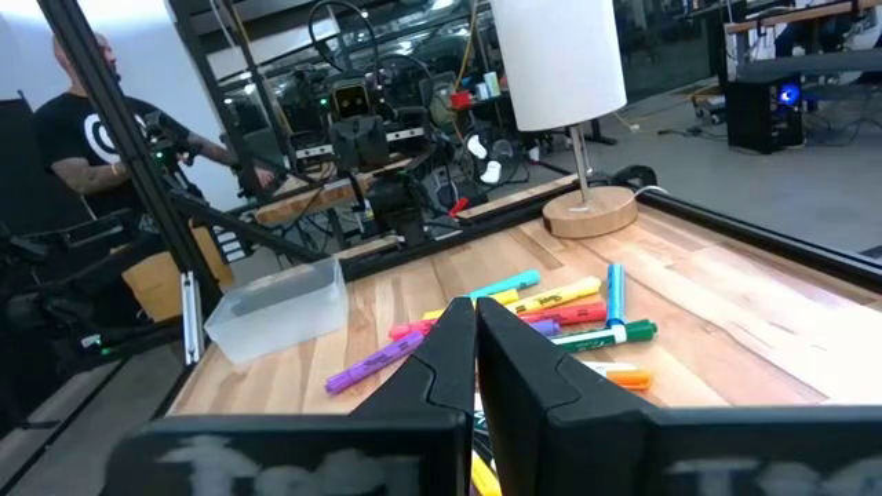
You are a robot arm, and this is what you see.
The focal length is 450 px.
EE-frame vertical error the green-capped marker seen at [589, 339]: 17.3 cm down.
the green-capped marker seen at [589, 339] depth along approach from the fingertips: 26.8 cm.
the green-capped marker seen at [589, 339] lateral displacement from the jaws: 13.1 cm to the right.
